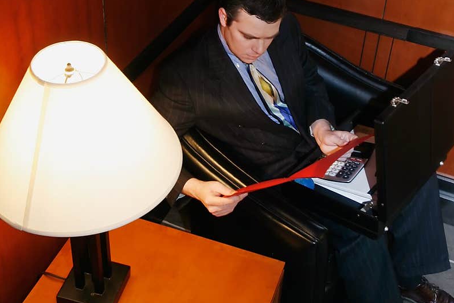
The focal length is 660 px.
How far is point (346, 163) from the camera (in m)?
2.28
